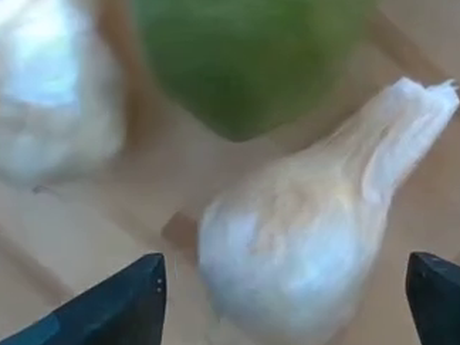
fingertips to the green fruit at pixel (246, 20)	Left: 11 mm, up: 56 mm, back: 14 mm
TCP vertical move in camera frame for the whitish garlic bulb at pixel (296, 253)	Up
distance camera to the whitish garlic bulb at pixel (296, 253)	96 mm
